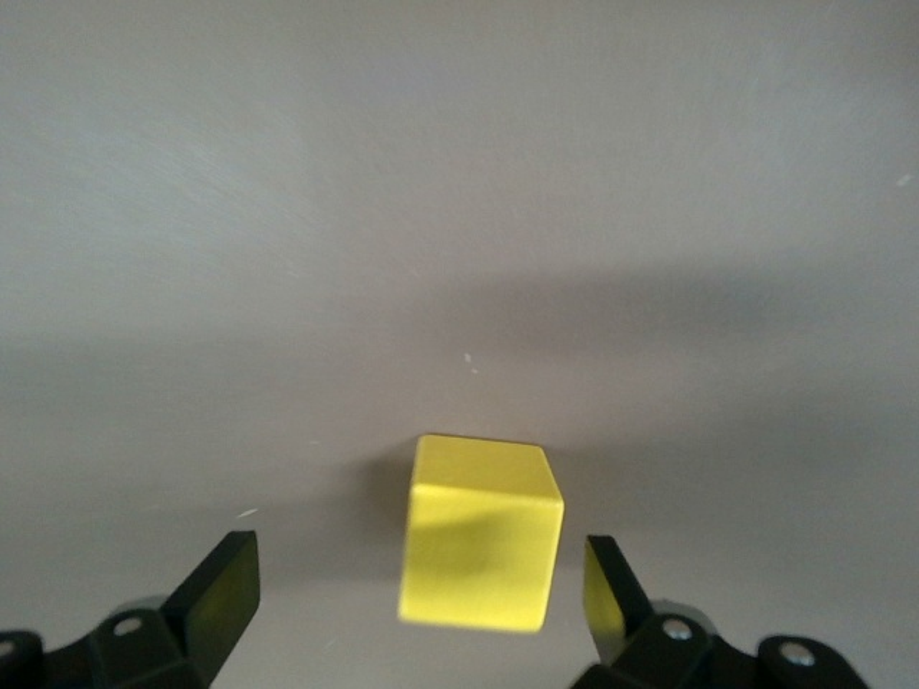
TCP lateral offset to the block:
1.8 cm to the right
remaining stroke from the fingertips to the block:
1.5 cm
